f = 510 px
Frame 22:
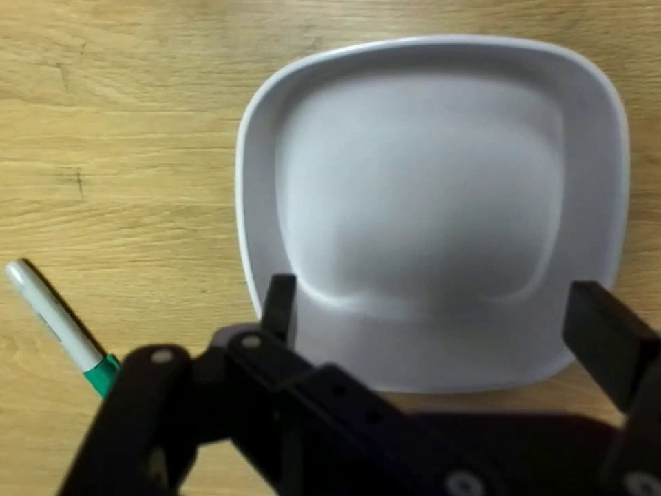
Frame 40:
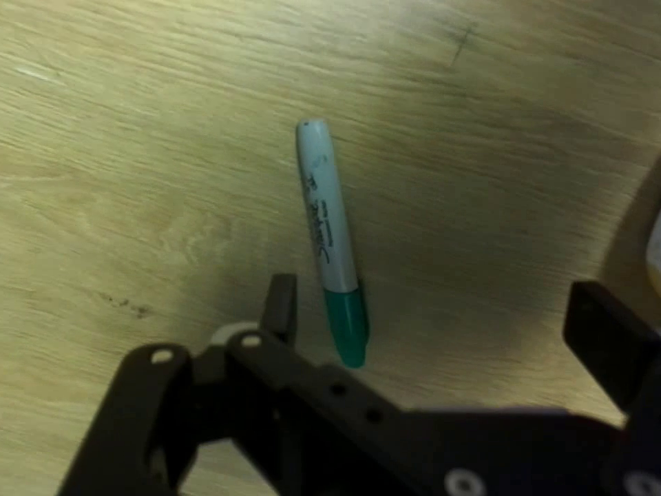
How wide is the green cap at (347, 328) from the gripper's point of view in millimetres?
Roughly 20 mm.
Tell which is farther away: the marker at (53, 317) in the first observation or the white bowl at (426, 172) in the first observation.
The farther one is the marker.
